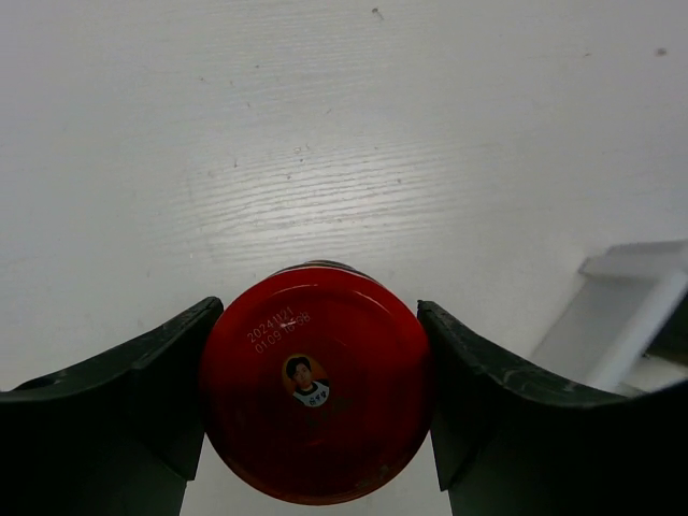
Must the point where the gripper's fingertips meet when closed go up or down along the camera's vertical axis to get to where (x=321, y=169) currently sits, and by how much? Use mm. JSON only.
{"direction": "up", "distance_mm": 78}

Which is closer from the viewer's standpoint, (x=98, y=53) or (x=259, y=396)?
(x=259, y=396)

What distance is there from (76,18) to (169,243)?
156 mm

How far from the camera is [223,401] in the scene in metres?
0.104

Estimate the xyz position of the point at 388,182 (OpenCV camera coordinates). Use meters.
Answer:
(0.035, -0.053, 0.282)

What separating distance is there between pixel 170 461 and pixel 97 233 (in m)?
0.211

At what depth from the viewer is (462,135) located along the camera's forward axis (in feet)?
0.940

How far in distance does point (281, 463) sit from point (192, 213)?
0.204 m

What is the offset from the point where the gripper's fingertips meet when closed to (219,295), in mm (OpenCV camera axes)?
(-70, 5, 124)

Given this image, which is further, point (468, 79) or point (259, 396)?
point (468, 79)

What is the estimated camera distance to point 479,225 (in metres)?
0.287

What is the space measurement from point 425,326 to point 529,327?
193mm

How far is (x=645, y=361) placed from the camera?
291mm

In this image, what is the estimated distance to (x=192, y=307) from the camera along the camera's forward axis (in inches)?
5.26

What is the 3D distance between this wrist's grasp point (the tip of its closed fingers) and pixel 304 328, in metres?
0.044

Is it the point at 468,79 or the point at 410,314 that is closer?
the point at 410,314

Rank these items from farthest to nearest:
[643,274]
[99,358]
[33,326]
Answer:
[33,326]
[643,274]
[99,358]

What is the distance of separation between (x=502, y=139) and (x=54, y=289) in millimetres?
312

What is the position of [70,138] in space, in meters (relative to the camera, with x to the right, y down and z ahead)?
(-0.170, -0.079, 0.267)

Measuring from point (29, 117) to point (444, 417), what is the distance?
302mm

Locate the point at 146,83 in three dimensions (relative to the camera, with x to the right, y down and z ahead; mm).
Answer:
(-123, -116, 271)

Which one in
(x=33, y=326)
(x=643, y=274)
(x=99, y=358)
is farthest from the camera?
(x=33, y=326)

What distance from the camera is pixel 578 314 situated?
0.272 m

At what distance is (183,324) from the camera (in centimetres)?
11.8

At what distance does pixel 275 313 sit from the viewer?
105mm

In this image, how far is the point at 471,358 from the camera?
0.092 meters

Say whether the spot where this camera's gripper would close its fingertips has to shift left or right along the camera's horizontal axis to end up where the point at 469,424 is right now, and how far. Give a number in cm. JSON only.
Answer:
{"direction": "right", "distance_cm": 3.5}
